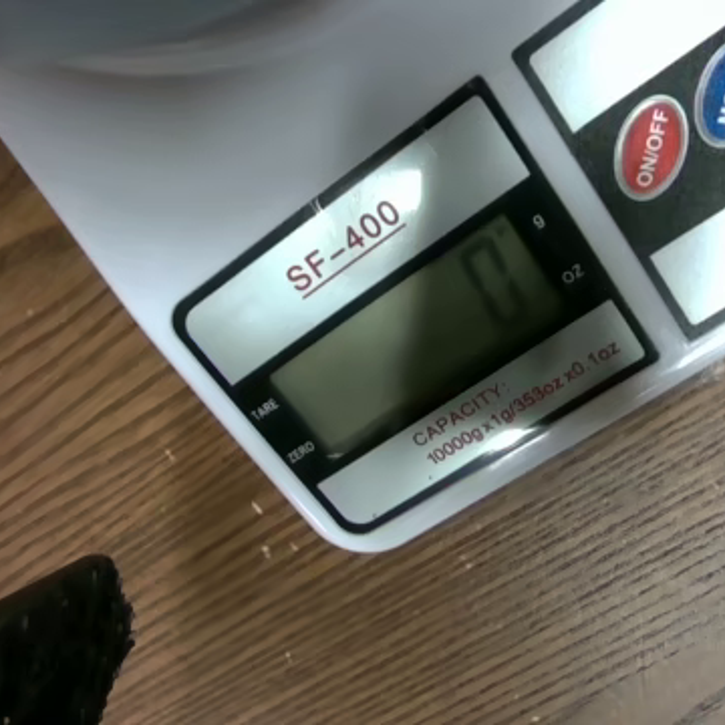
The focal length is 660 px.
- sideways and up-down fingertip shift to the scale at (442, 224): Right: 0.000 meters, up: 0.045 meters.
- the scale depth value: 0.109 meters.
